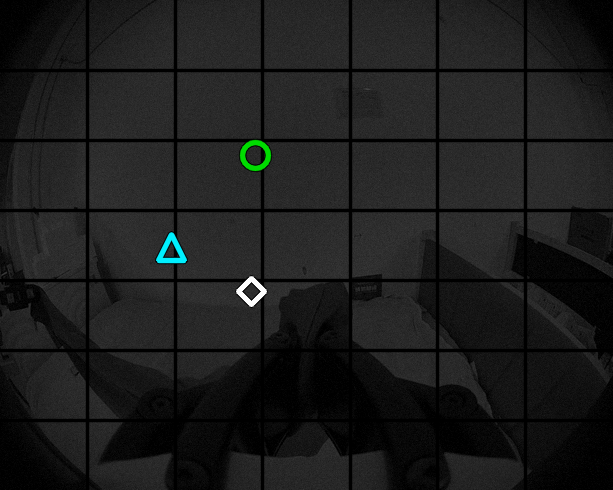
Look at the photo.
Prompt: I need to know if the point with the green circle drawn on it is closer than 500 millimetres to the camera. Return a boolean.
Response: False

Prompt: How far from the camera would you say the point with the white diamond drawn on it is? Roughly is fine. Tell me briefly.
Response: Approximately 1042 millimetres.

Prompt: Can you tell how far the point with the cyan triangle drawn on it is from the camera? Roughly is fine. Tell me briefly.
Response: Approximately 991 millimetres.

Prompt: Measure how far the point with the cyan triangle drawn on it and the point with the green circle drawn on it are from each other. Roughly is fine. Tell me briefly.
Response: Close to 719 millimetres.

